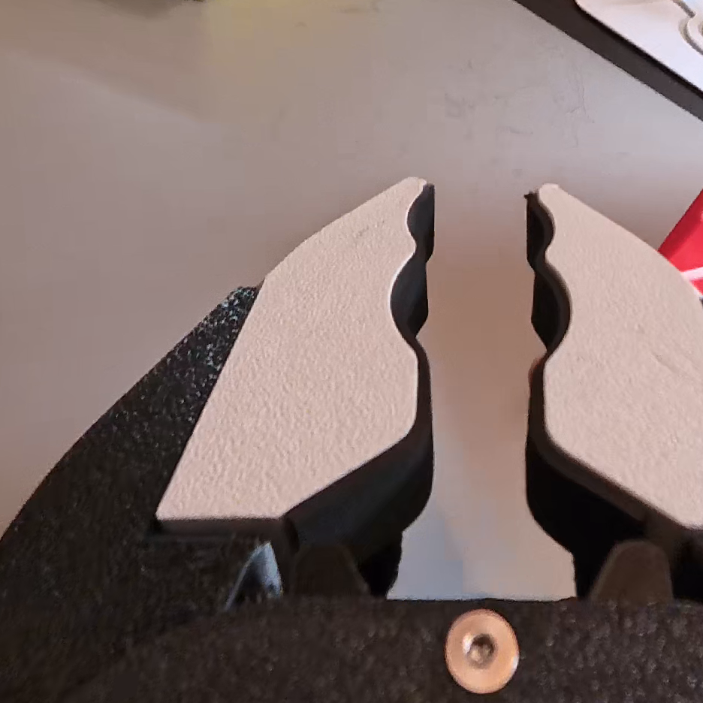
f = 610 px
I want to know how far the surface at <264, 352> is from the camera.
~89 mm
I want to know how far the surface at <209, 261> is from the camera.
~237 mm
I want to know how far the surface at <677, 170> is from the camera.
~287 mm
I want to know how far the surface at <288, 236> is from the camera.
~246 mm
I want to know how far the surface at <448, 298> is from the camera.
~233 mm
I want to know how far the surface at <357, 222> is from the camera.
~110 mm
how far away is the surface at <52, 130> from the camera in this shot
~270 mm
